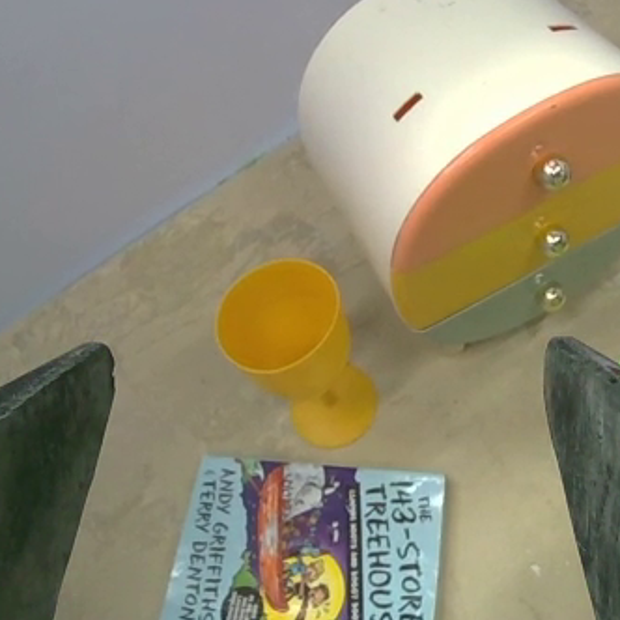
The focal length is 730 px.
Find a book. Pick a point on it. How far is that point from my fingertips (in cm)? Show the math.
Where the fingertips would meet: at (325, 356), depth ≈ 14.8 cm
Book: at (312, 559), depth ≈ 52.7 cm
Forward = object depth - fingertip depth = 52.7 - 14.8 = 37.9 cm
Right of the fingertips ≈ -3.1 cm
Down from the fingertips ≈ 21.2 cm
Total distance = √(forward² + right² + down²) = √(37.9² + (-3.1)² + 21.2²) = 43.5 cm
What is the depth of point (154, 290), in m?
0.716
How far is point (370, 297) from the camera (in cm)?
66.5
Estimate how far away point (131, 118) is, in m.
0.682
